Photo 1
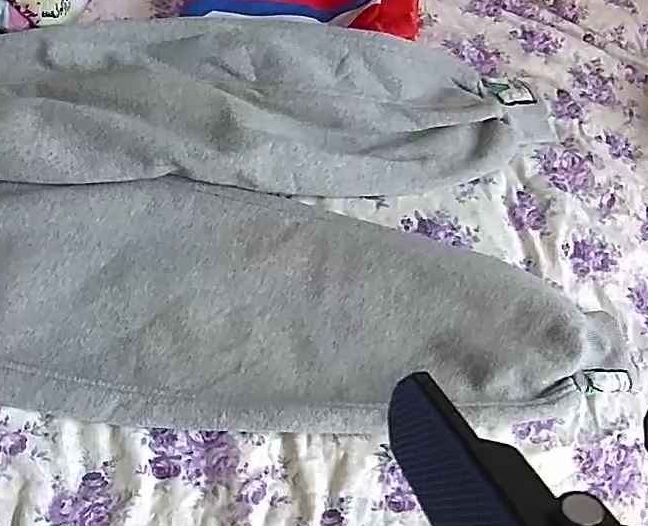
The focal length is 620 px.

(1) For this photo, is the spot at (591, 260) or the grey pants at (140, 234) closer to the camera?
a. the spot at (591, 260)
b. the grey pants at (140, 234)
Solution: b
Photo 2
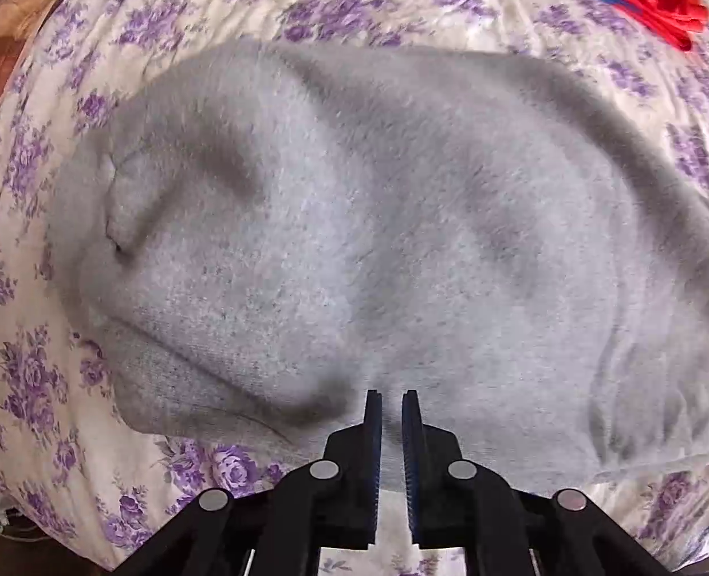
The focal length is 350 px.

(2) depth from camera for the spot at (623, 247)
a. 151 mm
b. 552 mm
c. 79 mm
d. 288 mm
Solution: a
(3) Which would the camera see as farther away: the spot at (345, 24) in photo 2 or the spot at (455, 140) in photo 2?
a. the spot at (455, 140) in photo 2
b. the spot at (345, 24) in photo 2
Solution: b
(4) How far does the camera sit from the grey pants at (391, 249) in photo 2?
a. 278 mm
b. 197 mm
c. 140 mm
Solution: c
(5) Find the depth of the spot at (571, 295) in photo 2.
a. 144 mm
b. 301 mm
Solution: a
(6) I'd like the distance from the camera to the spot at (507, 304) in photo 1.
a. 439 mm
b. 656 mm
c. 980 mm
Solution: a
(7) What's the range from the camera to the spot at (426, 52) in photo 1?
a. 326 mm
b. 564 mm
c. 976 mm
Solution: b
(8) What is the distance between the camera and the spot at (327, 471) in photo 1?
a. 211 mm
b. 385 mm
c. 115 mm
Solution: b
